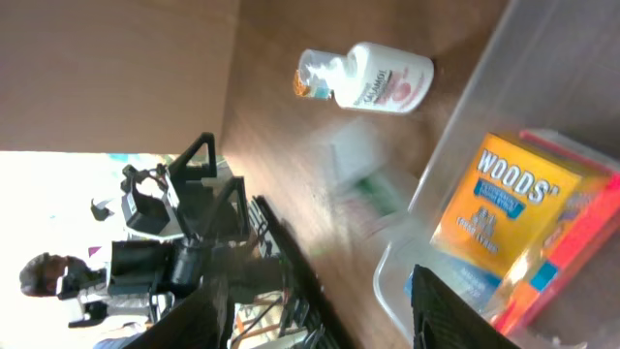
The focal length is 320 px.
The depth gap between the spot at (x=434, y=79) and the farther spot at (x=385, y=315) is 6.7 cm.
The depth gap between the spot at (x=594, y=302) and the farther spot at (x=386, y=78) is 7.6 cm.
The depth gap between the spot at (x=524, y=301) and the farther spot at (x=350, y=269) is 23.6 cm.
Going straight from the spot at (x=385, y=315) to the spot at (x=524, y=301) covers 20.5 cm.
Taking depth into account, the spot at (x=350, y=269) and the spot at (x=594, y=302) are 27.6 cm apart.
